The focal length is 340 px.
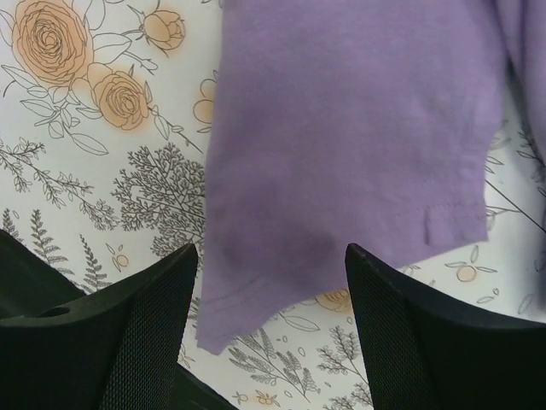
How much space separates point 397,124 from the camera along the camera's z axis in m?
0.147

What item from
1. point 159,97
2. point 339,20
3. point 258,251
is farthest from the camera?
point 258,251

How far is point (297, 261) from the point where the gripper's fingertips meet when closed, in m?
0.032

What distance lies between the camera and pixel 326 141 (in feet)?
0.505

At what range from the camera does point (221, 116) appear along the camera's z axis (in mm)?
157

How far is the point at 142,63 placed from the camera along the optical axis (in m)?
0.153

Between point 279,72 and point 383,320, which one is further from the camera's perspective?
point 279,72

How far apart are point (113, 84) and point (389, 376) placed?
16.6cm

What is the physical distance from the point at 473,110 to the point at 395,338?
10.6cm

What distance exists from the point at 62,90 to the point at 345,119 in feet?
0.453

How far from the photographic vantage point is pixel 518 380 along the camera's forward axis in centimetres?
4.9

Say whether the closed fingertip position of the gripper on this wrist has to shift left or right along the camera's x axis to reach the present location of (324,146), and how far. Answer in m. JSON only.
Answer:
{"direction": "right", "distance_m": 0.025}

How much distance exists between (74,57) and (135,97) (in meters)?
0.034

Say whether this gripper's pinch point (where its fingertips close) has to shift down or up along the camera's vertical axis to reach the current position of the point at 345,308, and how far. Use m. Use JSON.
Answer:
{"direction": "down", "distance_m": 0.036}

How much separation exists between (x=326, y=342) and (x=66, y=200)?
0.550 feet

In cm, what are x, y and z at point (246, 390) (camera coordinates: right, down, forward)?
(-1.7, 11.8, 21.7)

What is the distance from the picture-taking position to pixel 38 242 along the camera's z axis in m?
0.198

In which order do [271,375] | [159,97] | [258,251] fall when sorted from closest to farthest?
[159,97] → [258,251] → [271,375]

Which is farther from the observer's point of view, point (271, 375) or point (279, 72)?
point (271, 375)

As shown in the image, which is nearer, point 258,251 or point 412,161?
point 412,161

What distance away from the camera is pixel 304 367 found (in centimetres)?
20.3

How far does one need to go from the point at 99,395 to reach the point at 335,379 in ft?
0.544

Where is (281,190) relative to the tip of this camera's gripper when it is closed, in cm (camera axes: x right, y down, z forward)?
(0.6, -2.8, 1.6)

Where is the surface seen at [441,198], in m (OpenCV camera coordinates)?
(0.079, -0.005, 0.156)

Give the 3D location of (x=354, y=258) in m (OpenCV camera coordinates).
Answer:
(0.032, 0.020, 0.134)

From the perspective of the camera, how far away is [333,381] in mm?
204

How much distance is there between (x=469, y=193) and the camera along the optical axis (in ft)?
0.502
